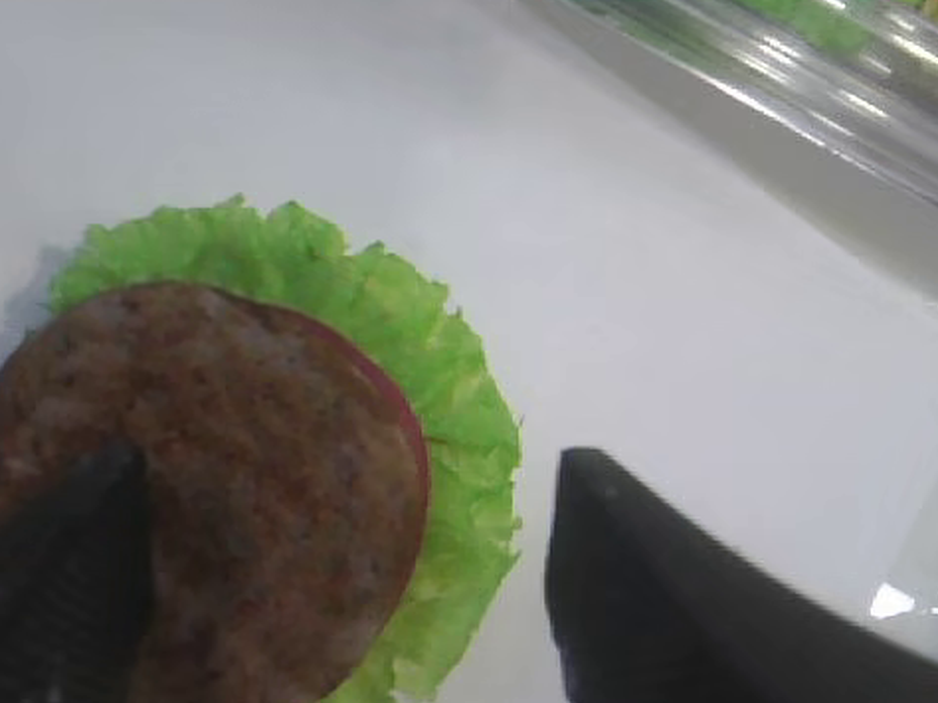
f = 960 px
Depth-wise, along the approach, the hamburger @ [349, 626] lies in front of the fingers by 2 in.
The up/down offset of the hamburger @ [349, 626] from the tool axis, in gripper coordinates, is 2 in down.
